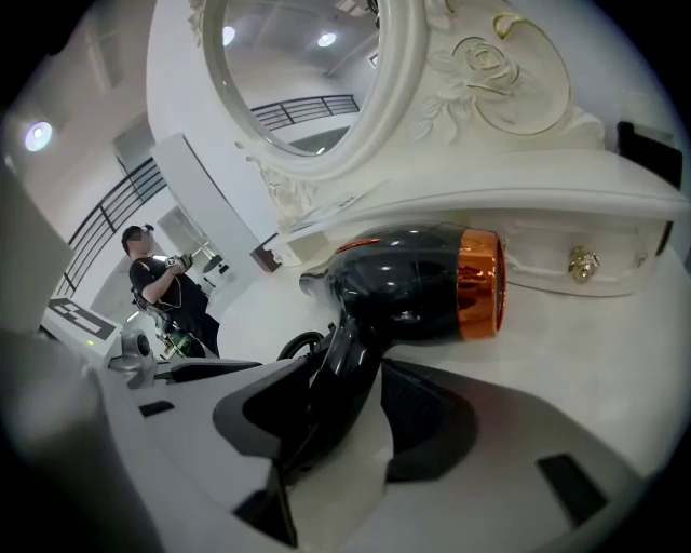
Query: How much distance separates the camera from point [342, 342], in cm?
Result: 9.4 centimeters
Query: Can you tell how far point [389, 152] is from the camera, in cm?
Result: 19.5 centimeters
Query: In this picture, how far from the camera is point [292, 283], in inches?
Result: 14.6 inches
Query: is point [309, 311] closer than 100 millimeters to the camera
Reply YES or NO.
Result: NO
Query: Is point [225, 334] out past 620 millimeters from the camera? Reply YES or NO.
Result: NO
